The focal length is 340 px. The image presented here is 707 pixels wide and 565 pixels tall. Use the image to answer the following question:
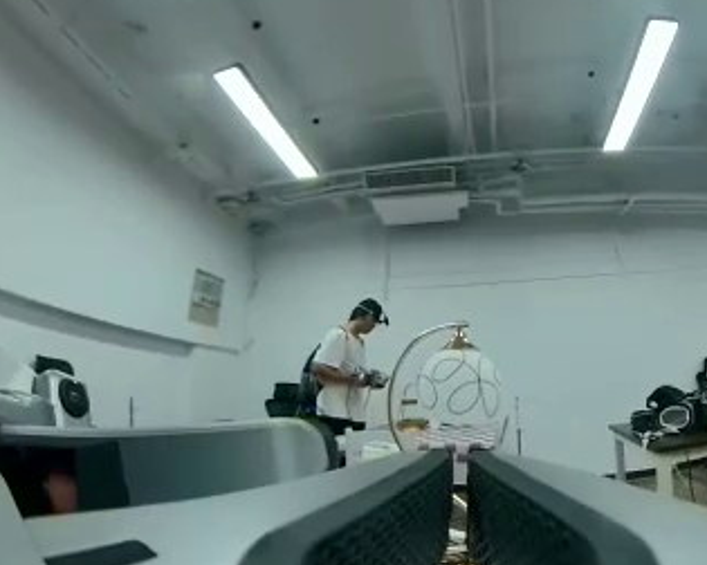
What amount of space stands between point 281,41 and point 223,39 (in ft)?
1.428

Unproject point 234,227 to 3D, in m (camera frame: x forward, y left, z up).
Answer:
(4.019, 1.394, 0.624)

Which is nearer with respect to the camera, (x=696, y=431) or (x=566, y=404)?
(x=696, y=431)

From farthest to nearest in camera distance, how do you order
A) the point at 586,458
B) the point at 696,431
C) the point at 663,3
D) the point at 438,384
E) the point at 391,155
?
the point at 391,155, the point at 586,458, the point at 663,3, the point at 696,431, the point at 438,384

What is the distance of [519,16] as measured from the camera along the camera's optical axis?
1859mm

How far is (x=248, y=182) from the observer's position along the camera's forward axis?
3560 mm

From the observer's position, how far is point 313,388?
7.463ft

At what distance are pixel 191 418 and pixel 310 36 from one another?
345.5cm

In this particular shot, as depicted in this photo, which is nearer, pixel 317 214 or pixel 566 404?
pixel 566 404

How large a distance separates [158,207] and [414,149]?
2476 millimetres

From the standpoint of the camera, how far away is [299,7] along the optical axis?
6.562 feet

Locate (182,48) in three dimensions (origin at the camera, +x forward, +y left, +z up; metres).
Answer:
(2.289, 1.400, 1.715)

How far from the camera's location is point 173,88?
2.642 meters

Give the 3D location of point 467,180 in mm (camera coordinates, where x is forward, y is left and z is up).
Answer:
(3027, -1063, 1000)

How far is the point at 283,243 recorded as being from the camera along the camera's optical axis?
4.206m

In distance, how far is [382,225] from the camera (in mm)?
3793

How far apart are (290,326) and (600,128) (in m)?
3.990

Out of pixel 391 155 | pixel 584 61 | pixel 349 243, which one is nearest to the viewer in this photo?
pixel 584 61

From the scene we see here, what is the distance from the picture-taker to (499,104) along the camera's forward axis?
8.738 feet

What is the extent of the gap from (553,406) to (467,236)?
1.951 meters

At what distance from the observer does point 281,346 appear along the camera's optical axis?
12.541 ft

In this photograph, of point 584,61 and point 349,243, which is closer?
point 584,61

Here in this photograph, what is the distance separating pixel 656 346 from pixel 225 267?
4.629 m
